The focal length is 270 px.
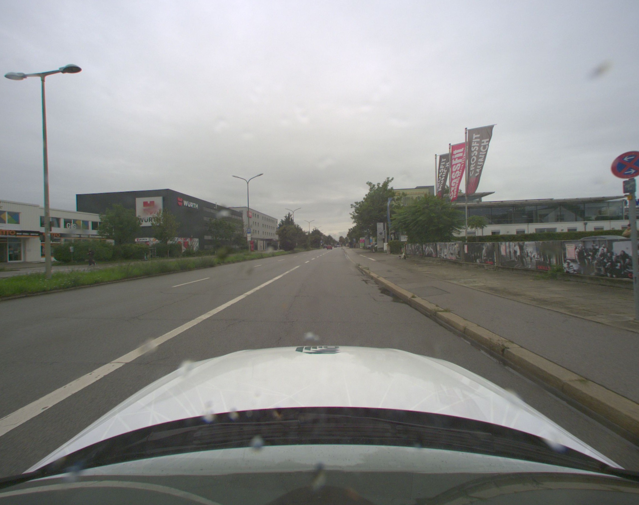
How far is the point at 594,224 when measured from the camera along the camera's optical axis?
39434 mm

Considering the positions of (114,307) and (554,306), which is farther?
(114,307)

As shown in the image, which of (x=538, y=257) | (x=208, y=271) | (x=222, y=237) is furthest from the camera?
(x=222, y=237)

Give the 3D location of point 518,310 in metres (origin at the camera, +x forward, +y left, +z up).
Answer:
(5.43, -3.94, -1.14)

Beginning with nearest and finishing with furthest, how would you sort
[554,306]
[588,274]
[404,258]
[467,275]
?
[554,306]
[588,274]
[467,275]
[404,258]

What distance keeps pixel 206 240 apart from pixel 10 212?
31.8 meters

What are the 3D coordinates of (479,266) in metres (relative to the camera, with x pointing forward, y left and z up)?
(12.50, -7.38, -0.63)

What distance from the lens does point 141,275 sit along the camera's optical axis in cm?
1330

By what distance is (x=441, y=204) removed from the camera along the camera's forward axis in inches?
747

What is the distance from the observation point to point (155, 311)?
6.76 metres

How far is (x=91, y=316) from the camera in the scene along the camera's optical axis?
6316 millimetres

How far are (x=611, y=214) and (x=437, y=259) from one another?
46863 millimetres

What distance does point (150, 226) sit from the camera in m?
48.0

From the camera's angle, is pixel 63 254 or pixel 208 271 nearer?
pixel 208 271

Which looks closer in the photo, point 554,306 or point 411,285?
point 554,306

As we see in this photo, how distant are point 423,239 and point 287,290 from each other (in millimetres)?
13053

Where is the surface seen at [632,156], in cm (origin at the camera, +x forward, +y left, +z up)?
(420, -485, 148)

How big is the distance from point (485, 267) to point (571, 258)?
13.4ft

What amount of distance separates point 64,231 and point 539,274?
56.6 m

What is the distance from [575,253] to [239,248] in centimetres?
7223

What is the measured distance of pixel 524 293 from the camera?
7000 millimetres

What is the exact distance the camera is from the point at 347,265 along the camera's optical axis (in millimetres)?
23782

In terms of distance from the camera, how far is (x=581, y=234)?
104 feet
